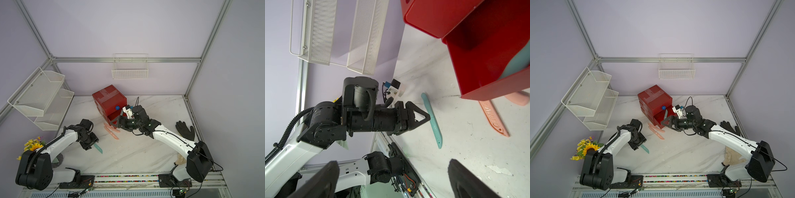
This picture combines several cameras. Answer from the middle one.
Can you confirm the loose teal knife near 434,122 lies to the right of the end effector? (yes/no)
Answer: Yes.
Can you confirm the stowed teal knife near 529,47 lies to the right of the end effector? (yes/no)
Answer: Yes.
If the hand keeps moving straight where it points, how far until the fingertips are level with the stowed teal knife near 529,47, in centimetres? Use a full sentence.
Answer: Depth-wise, along the approach, the stowed teal knife near 529,47 lies in front of the fingers by 9.5 cm.
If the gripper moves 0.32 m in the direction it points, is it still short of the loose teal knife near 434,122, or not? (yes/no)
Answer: No.
